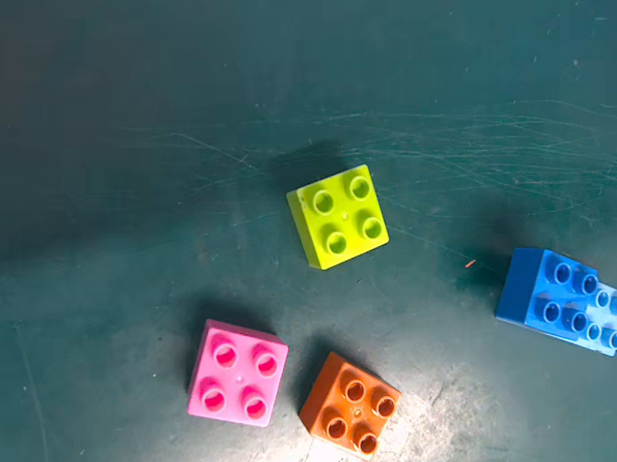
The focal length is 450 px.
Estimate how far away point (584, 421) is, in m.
0.25
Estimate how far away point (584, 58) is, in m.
0.23
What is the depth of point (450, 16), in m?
0.21
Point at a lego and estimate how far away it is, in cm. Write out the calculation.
Location: (339, 215)
Edges: (298, 233), (379, 204)
Span in the image = sqrt((379 - 298)^2 + (233 - 204)^2) = 86 px
Actual span: about 3.5 cm
Depth = focal length * actual span / span in the image = 450 * 3.5 / 86 = 18.3 cm
